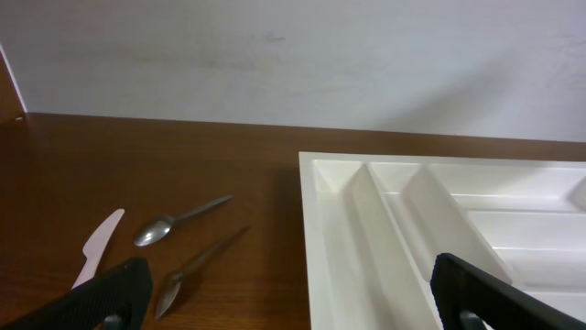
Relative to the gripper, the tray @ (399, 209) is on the right.
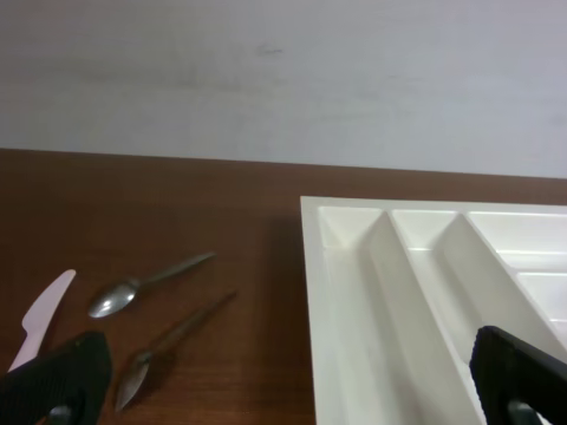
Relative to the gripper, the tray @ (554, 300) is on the right.
